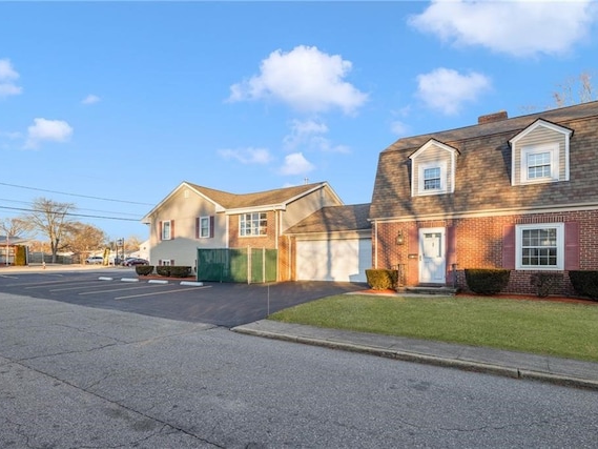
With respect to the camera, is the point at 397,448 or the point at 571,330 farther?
the point at 571,330

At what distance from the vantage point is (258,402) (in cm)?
432

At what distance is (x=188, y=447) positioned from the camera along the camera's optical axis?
329cm

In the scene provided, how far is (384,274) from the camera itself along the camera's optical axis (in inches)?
591

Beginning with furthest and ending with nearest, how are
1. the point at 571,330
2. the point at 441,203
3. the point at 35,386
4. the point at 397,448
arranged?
the point at 441,203 > the point at 571,330 > the point at 35,386 > the point at 397,448

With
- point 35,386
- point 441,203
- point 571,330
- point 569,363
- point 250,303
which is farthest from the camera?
point 441,203

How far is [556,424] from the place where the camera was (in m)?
3.92

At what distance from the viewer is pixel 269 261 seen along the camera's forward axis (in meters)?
20.8

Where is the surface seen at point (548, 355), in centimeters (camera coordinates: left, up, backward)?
(-404, -213, -625)

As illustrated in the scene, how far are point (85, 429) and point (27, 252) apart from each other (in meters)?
62.3

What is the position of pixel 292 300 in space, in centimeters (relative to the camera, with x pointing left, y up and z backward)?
(22, -263, -1312)

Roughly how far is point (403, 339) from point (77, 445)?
5709 mm

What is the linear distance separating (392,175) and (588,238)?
24.3ft

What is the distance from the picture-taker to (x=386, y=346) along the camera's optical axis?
684cm

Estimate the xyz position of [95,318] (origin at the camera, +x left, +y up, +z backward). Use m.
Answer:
(5.33, -2.45, -9.74)

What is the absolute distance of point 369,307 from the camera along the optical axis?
1069 cm

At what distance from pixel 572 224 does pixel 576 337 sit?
6898 mm

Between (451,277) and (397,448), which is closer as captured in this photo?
(397,448)

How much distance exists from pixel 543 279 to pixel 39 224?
65865 millimetres

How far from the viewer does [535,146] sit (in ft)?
44.8

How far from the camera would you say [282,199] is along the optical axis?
74.6 ft

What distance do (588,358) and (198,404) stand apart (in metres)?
5.98

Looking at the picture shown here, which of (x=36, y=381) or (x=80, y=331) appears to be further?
(x=80, y=331)
